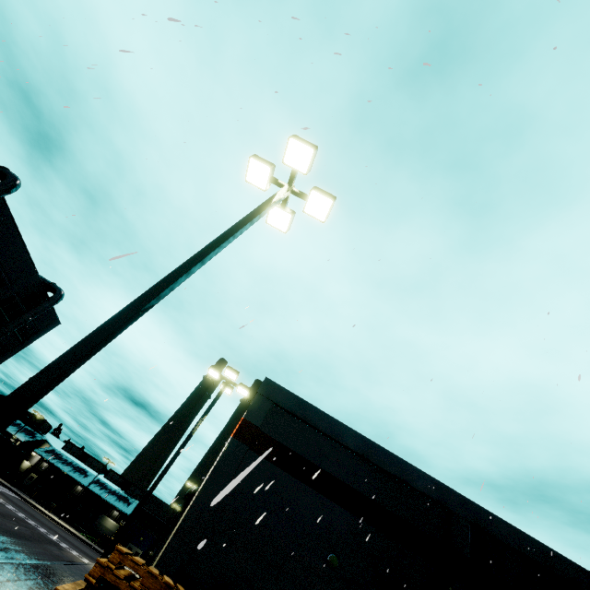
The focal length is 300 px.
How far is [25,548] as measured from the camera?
19391mm

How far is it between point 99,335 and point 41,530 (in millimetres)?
42580

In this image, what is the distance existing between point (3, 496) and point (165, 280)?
2007 inches

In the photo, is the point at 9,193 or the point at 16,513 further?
the point at 16,513

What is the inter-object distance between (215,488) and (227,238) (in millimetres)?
11319

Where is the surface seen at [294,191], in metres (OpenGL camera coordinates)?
(-0.01, 2.66, -7.56)

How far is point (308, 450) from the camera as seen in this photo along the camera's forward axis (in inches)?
566

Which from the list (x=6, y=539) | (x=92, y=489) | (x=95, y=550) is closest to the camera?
(x=6, y=539)

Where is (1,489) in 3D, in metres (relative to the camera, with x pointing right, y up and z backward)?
(-39.50, -26.23, -39.69)

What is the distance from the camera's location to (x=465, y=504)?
48.1ft

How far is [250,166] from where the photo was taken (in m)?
7.62

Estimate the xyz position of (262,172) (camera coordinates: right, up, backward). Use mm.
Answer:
(-842, 3143, -7590)

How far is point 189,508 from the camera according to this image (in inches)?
450

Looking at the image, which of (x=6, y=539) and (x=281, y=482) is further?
(x=6, y=539)

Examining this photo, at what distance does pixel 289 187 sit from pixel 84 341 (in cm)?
571

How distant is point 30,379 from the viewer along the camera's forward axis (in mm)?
3082

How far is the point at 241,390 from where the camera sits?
15.4m

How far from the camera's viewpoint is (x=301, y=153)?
689 cm

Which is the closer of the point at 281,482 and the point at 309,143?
the point at 309,143

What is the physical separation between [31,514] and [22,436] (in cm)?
2937

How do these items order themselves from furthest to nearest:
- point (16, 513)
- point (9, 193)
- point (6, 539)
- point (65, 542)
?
1. point (65, 542)
2. point (16, 513)
3. point (9, 193)
4. point (6, 539)

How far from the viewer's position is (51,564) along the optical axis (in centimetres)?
1800

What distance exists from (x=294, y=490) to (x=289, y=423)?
9.44 feet
